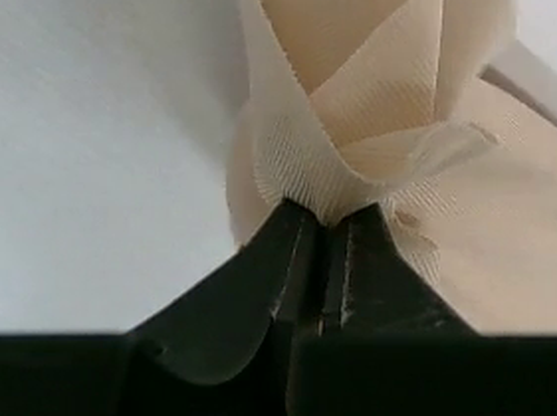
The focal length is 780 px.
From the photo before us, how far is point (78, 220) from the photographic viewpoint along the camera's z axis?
0.922 feet

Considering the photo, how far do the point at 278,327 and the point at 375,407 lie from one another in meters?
0.05

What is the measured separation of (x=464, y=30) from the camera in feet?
0.72

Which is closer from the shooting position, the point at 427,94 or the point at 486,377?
the point at 486,377

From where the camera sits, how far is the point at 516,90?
0.24 metres

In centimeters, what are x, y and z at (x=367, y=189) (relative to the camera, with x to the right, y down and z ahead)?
(1.6, -0.3, 13.7)

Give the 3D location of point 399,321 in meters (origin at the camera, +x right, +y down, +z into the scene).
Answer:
(0.013, 0.012, 0.085)

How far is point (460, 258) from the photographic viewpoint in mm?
268

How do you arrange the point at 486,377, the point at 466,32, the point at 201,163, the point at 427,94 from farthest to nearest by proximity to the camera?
the point at 201,163 → the point at 466,32 → the point at 427,94 → the point at 486,377

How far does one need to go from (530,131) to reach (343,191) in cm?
12.8

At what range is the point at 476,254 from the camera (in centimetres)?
26.7

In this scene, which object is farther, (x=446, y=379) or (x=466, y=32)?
(x=466, y=32)

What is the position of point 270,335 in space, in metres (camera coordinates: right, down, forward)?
(-0.001, 0.013, 0.082)

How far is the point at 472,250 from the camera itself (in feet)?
0.87

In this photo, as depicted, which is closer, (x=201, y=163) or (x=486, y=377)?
(x=486, y=377)

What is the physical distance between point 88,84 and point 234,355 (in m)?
0.19

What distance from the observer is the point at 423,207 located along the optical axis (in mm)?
254

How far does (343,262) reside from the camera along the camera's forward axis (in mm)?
105

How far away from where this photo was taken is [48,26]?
0.23 metres

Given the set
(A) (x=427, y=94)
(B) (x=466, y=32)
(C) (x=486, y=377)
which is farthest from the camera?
(B) (x=466, y=32)

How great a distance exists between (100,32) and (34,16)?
19 mm

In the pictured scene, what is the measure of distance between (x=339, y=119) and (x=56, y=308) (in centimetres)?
17.0

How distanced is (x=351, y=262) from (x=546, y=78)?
0.16 meters
